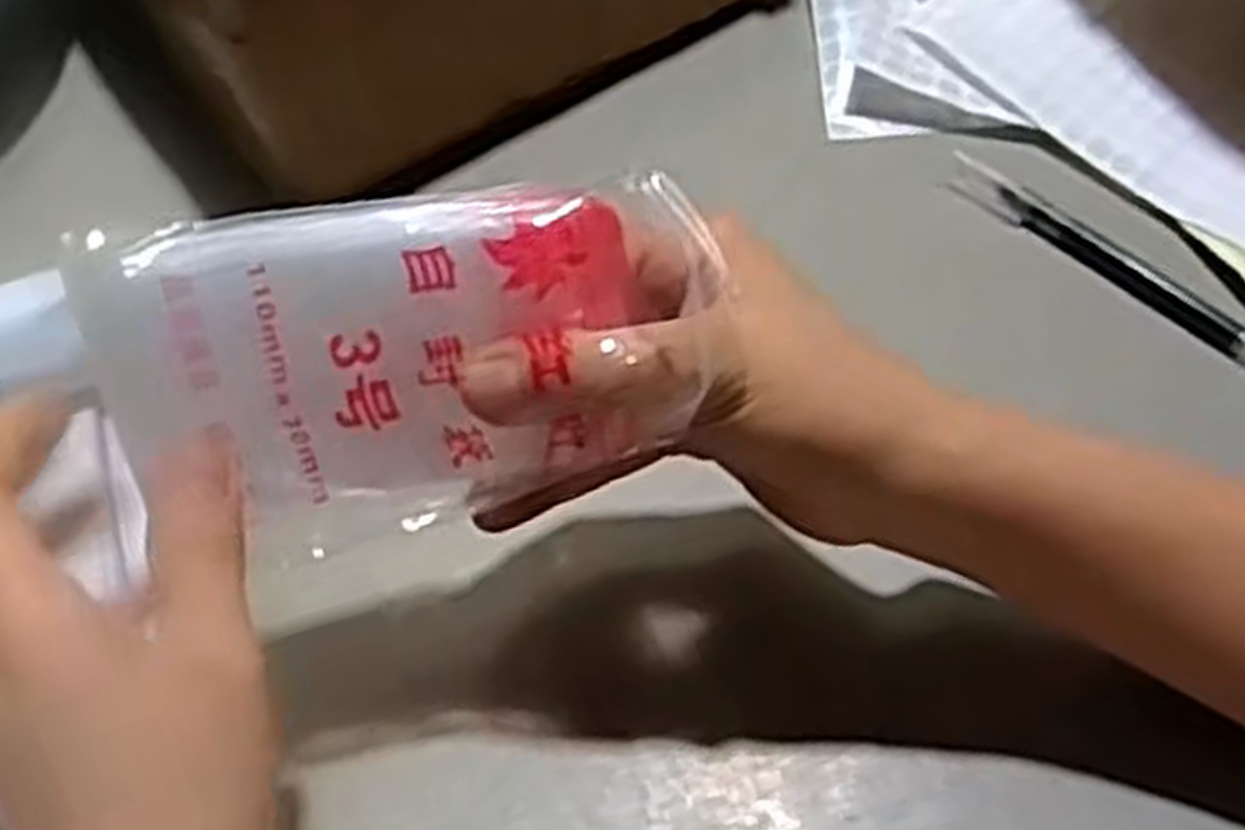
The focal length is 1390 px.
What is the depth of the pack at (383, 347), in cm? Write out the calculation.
Edge pixels: (88, 364), (725, 276)
True size ≈ 16.8 cm
Size in pixels = √((725 - 88)² + (364 - 276)²) = 643 px
Distance = focal length · true size / size in pixels = 1390 · 16.8 / 643 = 36.3 cm
